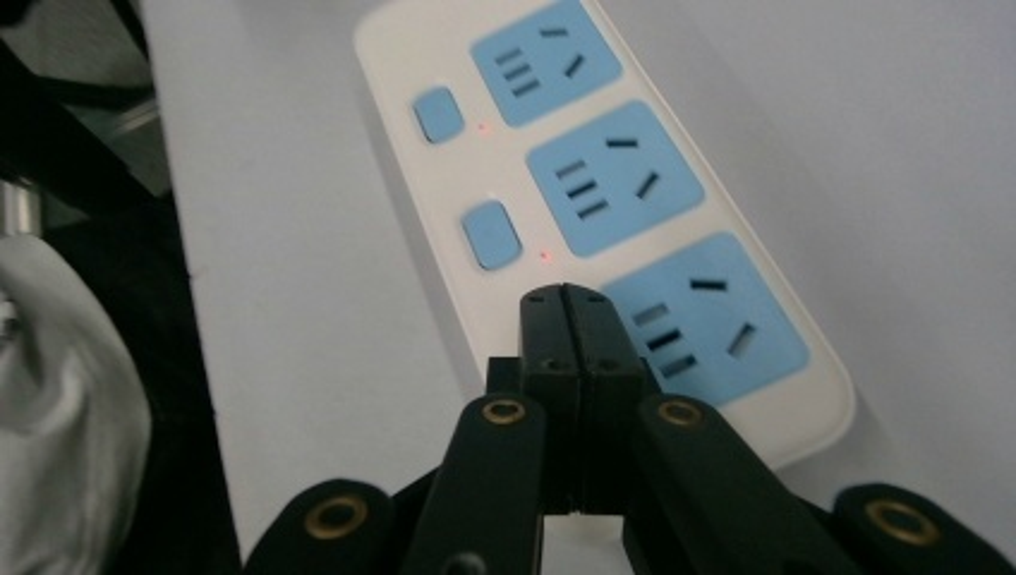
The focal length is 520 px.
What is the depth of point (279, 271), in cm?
17.7
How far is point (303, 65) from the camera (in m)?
0.20
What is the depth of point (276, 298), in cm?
17.4
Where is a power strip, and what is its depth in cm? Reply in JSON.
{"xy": [566, 190], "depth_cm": 12.9}
